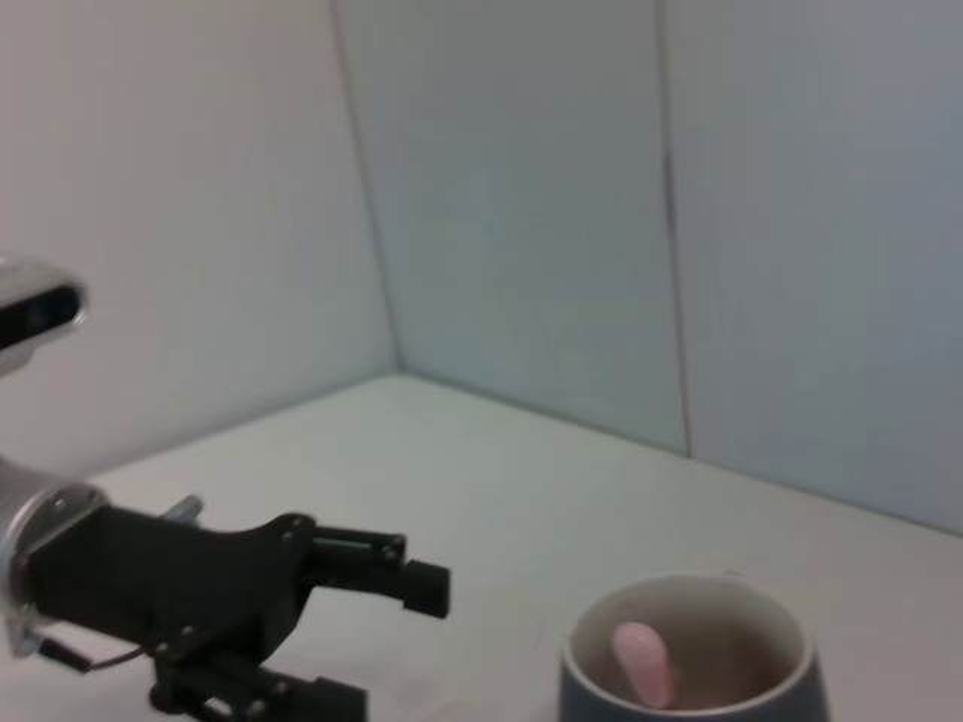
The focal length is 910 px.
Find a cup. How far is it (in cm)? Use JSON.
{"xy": [697, 671], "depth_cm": 32.0}
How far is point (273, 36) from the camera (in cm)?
80.1
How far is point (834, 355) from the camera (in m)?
0.515
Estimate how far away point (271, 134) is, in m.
0.817
